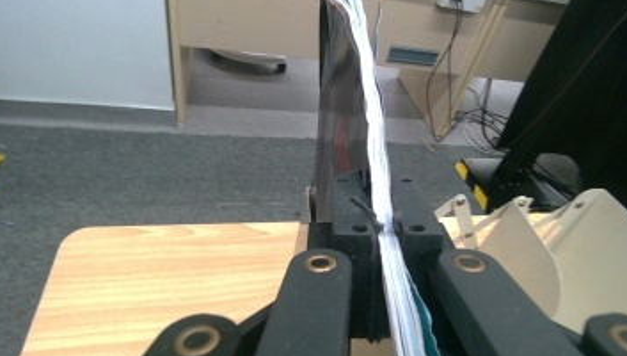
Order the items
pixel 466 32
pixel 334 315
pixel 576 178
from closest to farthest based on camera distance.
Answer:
pixel 334 315, pixel 466 32, pixel 576 178

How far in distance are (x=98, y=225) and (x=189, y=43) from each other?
68.7 centimetres

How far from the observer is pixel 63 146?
141.2cm

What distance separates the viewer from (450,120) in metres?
1.856

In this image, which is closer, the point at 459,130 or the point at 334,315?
the point at 334,315

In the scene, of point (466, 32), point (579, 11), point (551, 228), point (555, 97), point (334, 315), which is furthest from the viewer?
point (466, 32)

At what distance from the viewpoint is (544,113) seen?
1422 millimetres

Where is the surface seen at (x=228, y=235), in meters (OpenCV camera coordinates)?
(-0.100, 0.068, 0.456)

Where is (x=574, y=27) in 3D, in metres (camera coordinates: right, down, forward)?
(0.881, -0.507, 1.251)

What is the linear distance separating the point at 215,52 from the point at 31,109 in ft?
2.953

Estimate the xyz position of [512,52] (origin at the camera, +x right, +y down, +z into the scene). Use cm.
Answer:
(86.3, -54.3, 162.3)

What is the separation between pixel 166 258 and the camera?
418mm

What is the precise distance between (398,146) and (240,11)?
2.936 feet

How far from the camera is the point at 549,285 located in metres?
0.313

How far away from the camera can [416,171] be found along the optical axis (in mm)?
1669

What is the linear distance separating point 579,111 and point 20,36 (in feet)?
6.573

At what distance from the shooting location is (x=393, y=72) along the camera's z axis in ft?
7.627

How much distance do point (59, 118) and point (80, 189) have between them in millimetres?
410

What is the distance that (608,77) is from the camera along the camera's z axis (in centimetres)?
132.0

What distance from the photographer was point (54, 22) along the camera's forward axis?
128.9 centimetres

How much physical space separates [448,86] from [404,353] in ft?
6.080

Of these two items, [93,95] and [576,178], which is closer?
[93,95]
